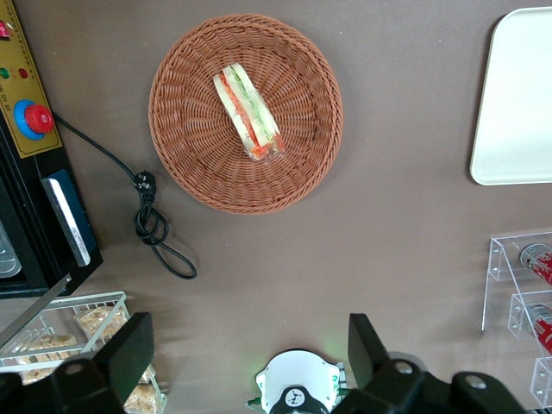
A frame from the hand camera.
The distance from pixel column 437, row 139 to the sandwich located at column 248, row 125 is 32.5cm.
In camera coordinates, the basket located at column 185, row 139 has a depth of 55.2cm.
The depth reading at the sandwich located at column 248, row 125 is 45.2cm.
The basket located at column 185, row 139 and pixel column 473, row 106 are 47.0cm apart.
